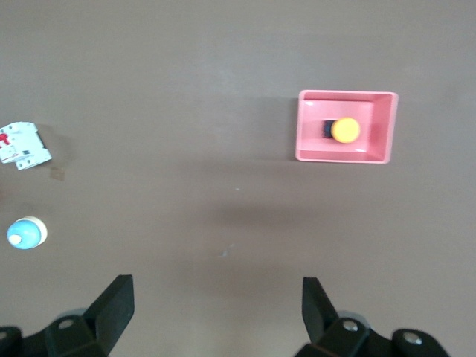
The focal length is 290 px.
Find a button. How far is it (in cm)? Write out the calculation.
Pixel: (346, 129)
Edge pixels: (331, 130), (360, 130)
Apparent span = 360 − 331 = 29 px
True span ≈ 4.4 cm
Depth = focal length × true span / apparent span = 290 × 4.4 / 29 = 44.0 cm
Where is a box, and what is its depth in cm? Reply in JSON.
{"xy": [308, 129], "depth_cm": 51.7}
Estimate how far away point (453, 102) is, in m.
0.496
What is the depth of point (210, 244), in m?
0.572
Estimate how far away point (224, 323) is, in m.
0.608
